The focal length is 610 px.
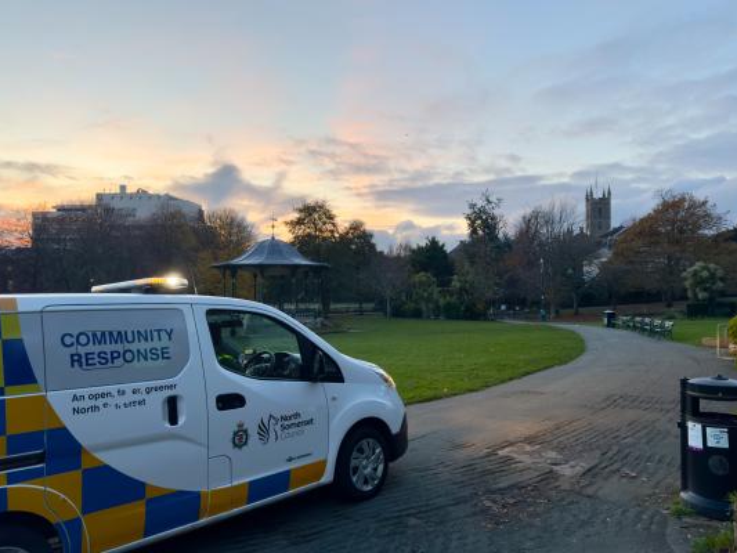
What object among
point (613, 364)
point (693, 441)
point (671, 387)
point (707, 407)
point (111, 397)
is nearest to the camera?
point (111, 397)

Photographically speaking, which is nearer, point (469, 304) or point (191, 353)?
point (191, 353)

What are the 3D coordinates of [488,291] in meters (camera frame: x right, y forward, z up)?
(10.66, 54.36, -1.29)

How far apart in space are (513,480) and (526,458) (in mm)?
953

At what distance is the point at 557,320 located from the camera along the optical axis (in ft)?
171

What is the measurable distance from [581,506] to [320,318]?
124 feet

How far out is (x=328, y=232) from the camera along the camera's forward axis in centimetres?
6260

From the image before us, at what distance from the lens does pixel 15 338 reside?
12.1 ft

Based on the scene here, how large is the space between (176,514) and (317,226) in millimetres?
58253

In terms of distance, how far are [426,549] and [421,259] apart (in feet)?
220

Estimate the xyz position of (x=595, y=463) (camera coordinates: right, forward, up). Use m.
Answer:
(2.61, 7.06, -2.16)

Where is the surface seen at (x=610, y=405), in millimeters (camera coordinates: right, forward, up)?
(4193, 10628, -2241)

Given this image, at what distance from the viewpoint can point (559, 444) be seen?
7.97 metres

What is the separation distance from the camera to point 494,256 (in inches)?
2381

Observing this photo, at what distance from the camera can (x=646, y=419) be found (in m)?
9.42

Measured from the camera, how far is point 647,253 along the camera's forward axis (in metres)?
55.7

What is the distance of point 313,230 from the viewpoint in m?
62.1

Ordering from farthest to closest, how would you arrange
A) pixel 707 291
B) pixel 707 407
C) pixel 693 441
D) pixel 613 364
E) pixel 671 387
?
pixel 707 291 > pixel 613 364 > pixel 671 387 > pixel 707 407 > pixel 693 441

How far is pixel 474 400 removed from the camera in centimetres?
1148

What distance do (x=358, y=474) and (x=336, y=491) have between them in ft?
0.84

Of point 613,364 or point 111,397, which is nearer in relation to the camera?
point 111,397

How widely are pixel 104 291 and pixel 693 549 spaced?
16.5 ft

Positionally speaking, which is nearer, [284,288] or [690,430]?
[690,430]
